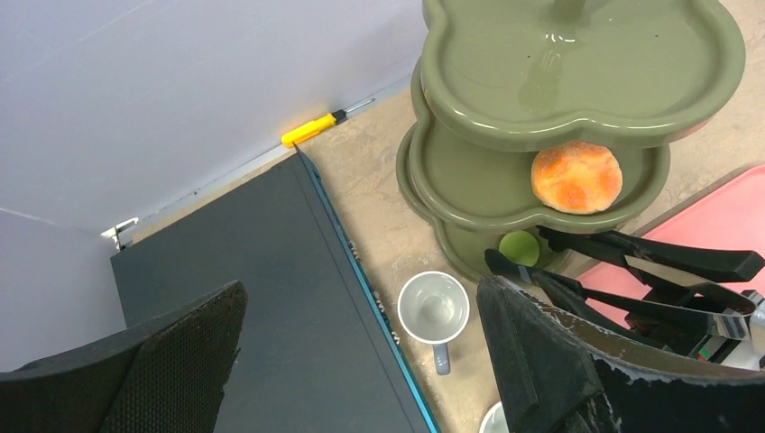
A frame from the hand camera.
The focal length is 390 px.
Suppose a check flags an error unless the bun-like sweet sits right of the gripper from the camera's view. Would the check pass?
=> yes
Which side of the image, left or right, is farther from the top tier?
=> left
